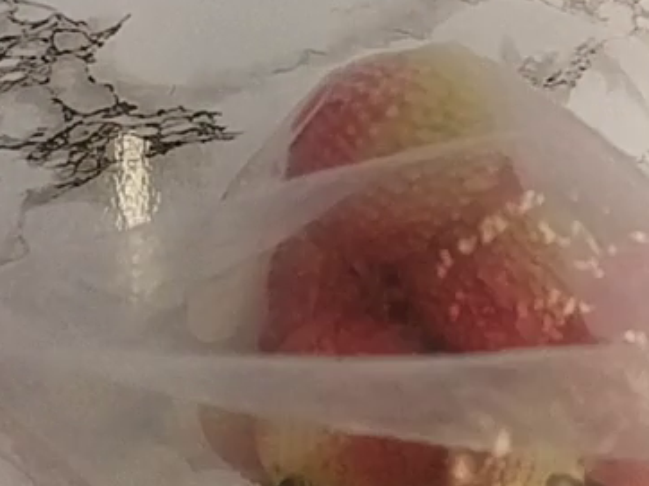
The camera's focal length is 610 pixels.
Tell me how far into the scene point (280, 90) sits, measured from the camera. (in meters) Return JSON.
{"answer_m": 0.212}
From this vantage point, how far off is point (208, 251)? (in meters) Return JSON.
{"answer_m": 0.193}
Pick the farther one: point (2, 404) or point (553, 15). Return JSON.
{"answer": "point (553, 15)"}
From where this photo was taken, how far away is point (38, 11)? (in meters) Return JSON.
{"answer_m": 0.186}
